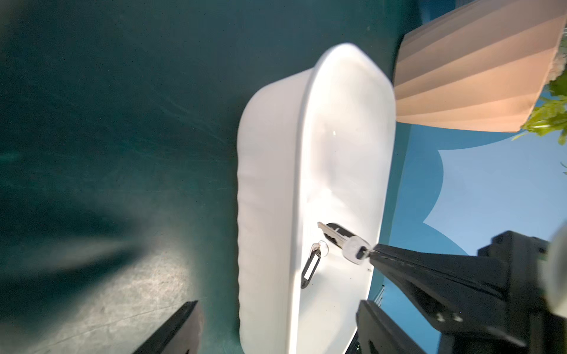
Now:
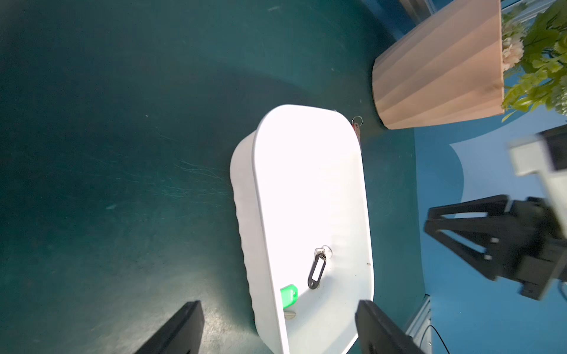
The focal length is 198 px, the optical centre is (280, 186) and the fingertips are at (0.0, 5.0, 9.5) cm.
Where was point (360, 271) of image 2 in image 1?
[357, 275]
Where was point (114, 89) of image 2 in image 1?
out of view
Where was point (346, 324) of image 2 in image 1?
[334, 329]
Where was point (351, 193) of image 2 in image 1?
[371, 190]
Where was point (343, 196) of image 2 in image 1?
[359, 191]
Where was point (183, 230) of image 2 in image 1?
[156, 212]
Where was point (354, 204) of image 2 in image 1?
[370, 204]
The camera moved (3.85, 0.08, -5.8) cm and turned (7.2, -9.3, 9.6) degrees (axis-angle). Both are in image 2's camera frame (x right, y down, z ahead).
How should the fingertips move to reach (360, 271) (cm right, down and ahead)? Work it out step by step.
Same point in image 1: (357, 275)
Lens distortion: small
Corrected for the turn = (357, 275) rotated by (-7.2, 9.3, -9.6) degrees = (423, 297)
Disparity in x = 423 − 360 = 63 px
Pixels from centre = 423 − 280 = 143 px
Depth = (focal length × move right − pixels from centre × move ahead) / disparity = (198 × 3.85 − 143 × (-5.8)) / 63 = (762.3 − (-829.4)) / 63 = 1591.7 / 63 = 25.3 cm
Right of the camera ≈ 10.2 cm
Down from the camera ≈ 10.1 cm
From the fingertips = (right, down, depth) − fingertips = (10.2, 10.1, 25.3) − (0.0, 5.0, 9.5) = (10.2, 5.1, 15.8) cm
Is that point where the fingertips would close? no
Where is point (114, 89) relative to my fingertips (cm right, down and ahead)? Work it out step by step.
Same point in image 1: out of view, so can't triangulate
Depth ≈ 14.1 cm
Right of the camera ≈ -11.8 cm
Down from the camera ≈ -6.5 cm
From the fingertips = (right, down, depth) − fingertips = (-11.8, -6.5, 14.1) − (0.0, 5.0, 9.5) = (-11.8, -11.5, 4.6) cm
Is that point where the fingertips would close? no
